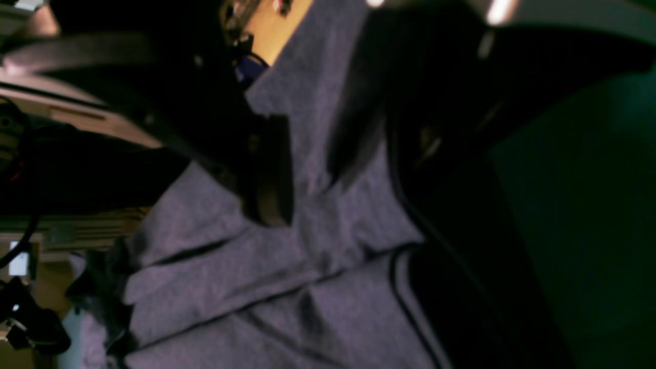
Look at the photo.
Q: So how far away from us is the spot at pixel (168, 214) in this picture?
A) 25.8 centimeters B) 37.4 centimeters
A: A)
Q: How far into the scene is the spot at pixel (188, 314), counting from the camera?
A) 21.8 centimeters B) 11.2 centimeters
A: A)
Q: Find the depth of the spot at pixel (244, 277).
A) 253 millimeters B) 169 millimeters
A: B)
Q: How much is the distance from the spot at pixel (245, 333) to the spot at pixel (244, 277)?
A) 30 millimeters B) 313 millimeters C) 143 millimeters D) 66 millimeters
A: A)
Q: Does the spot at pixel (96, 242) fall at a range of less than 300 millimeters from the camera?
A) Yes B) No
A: B)
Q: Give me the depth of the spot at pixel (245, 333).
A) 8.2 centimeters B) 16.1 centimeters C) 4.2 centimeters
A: B)
